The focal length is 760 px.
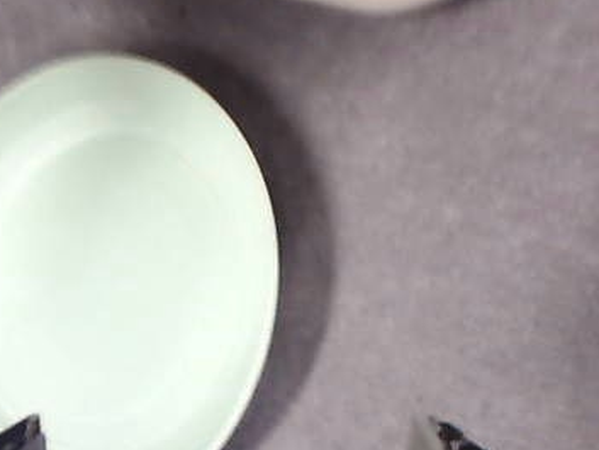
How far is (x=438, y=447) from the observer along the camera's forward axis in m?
0.118

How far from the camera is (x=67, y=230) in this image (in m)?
0.344

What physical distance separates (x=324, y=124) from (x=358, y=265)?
60mm

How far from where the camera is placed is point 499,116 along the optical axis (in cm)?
27.2

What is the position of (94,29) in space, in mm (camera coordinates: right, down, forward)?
(-99, -94, 371)

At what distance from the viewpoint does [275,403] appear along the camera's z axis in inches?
11.23

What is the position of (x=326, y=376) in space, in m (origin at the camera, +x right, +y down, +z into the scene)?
(0.010, 0.055, 0.276)

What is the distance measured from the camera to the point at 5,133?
0.355 meters

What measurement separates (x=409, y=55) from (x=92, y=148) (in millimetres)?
147

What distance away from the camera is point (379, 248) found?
0.277m

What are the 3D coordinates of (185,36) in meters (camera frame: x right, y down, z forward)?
(-0.051, -0.084, 0.347)

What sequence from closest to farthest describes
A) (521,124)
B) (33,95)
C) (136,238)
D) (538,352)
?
(538,352) < (521,124) < (136,238) < (33,95)

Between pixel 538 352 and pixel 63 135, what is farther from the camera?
pixel 63 135

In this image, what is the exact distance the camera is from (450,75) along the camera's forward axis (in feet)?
0.936

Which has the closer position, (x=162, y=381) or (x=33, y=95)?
(x=162, y=381)

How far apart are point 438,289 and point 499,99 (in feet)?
0.226

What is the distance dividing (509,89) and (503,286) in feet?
0.227

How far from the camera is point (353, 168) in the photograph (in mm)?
291

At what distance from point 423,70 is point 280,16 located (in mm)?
71

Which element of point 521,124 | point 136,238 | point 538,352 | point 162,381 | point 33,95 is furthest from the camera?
point 33,95

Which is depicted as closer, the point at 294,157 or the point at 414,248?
the point at 414,248

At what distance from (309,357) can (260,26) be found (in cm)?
14.3

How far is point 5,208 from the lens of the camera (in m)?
0.361
